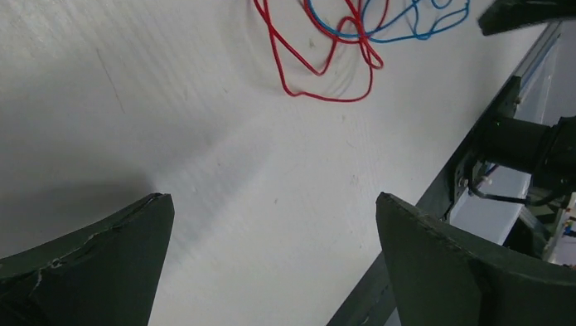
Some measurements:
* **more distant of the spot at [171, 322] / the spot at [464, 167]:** the spot at [464, 167]
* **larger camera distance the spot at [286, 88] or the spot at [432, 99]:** the spot at [432, 99]
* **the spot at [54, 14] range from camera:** 11 cm
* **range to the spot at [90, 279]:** 8 cm
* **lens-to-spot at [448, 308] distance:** 9 cm
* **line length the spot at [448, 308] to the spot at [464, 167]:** 41 cm
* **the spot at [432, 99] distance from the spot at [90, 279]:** 32 cm
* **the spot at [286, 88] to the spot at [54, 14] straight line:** 11 cm
